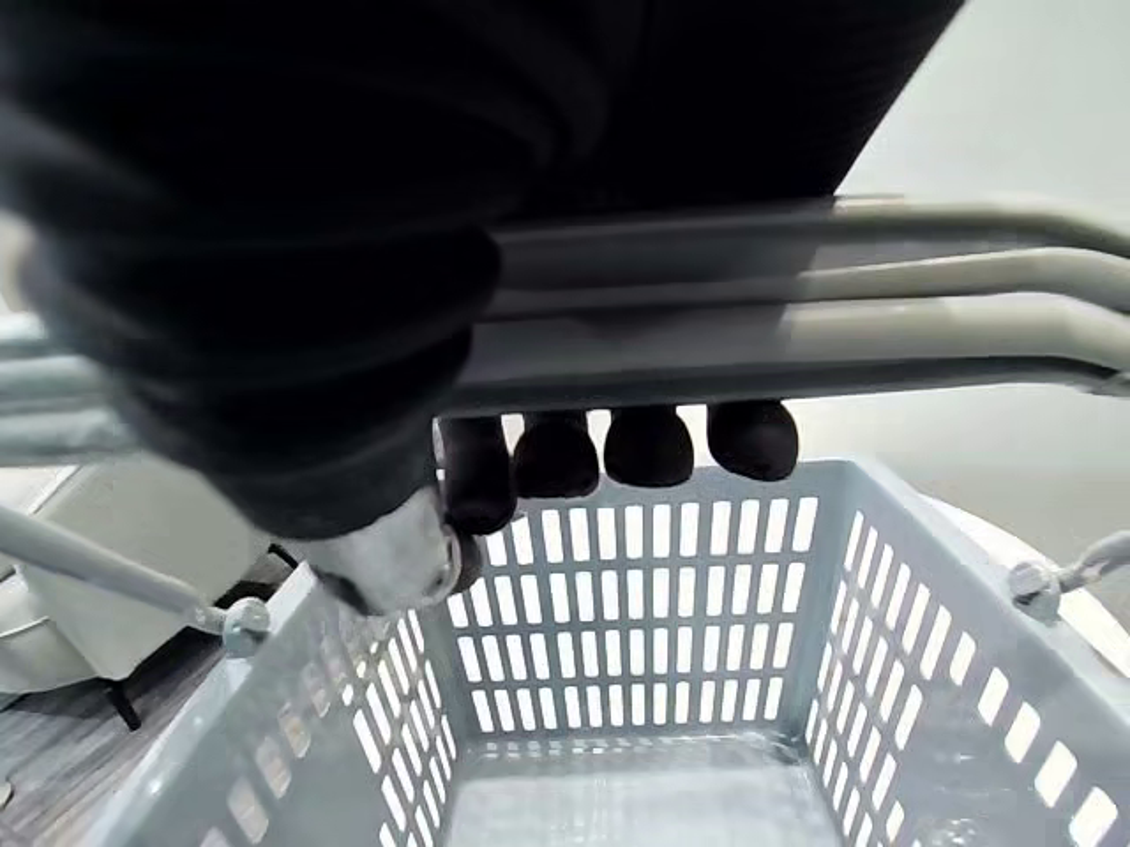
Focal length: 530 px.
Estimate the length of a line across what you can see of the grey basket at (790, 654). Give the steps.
True size ≈ 22.8 cm
Endpoints: (258, 654), (1092, 654)
Apparent size = 1092 - 258 = 834 px
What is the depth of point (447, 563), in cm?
9.1
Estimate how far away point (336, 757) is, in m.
0.212
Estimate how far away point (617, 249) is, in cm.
6.9
